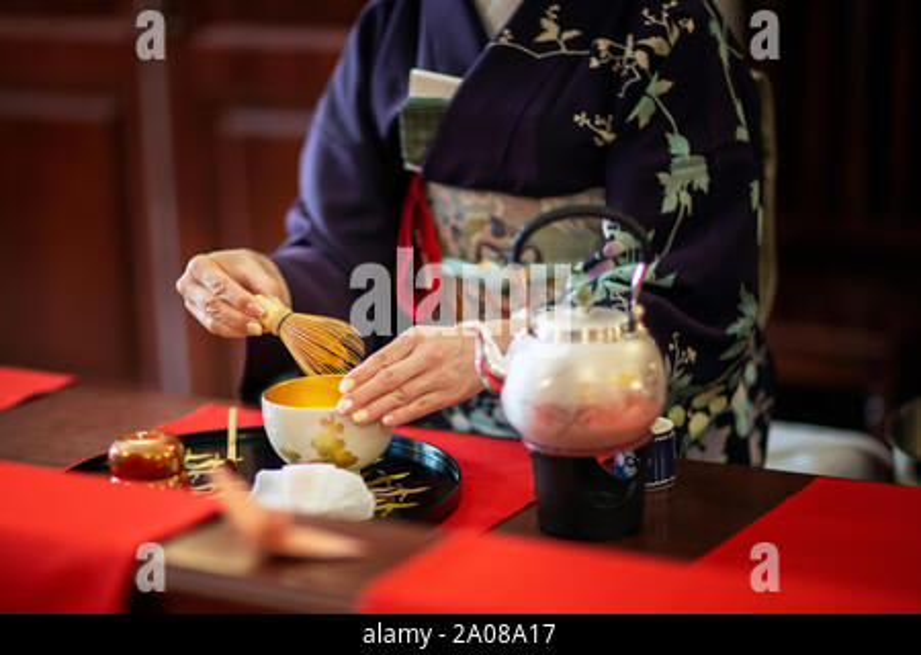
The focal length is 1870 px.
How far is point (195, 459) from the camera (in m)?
1.83
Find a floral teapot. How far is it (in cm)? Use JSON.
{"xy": [580, 365], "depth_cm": 148.3}
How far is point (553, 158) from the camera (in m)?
2.17
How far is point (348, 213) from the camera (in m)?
2.35
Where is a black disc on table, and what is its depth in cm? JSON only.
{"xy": [393, 461], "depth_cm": 181.3}
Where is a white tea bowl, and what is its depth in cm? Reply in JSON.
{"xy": [318, 424], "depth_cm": 171.1}
